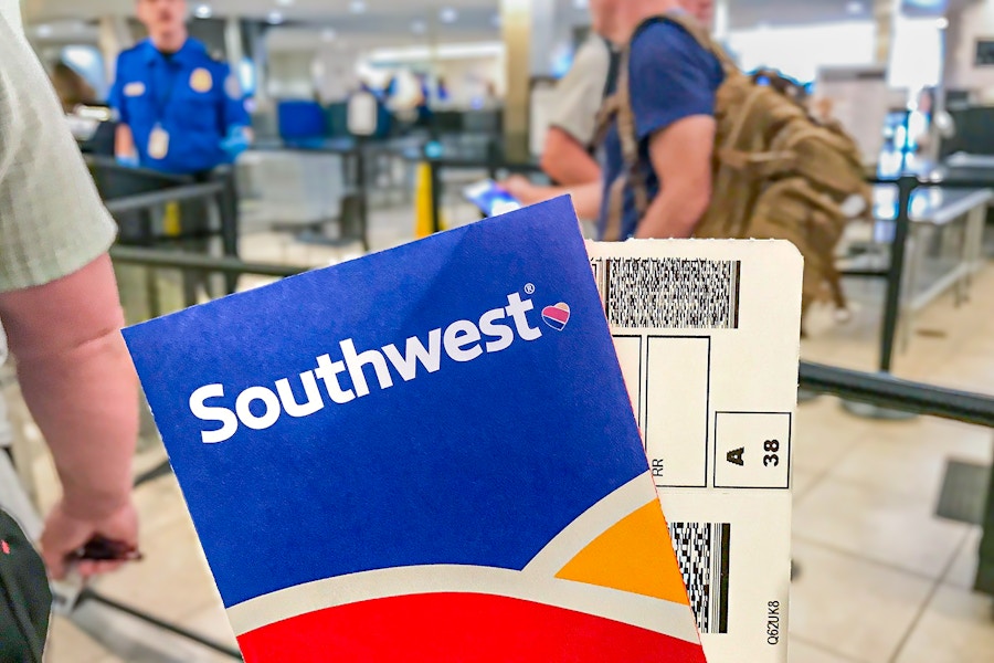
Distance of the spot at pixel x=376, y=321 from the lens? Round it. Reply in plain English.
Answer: Looks like 1.7m.
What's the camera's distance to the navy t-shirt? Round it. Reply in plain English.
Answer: Depth: 2.9m.
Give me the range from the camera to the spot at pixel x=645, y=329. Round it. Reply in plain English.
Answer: About 1.8m.
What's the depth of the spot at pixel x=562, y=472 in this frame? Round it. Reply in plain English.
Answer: It's 1.7m away.
